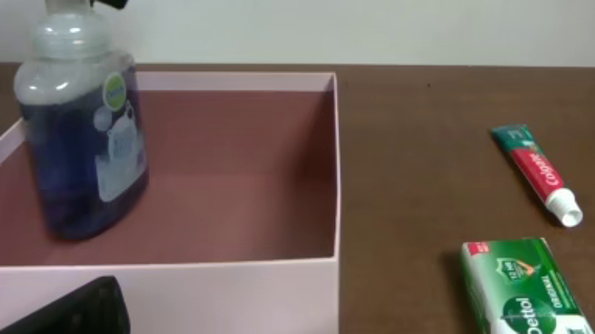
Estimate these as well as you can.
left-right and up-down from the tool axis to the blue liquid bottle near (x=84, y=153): Left 0.168 meters / down 0.069 meters.
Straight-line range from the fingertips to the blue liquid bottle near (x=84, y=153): 0.261 meters.
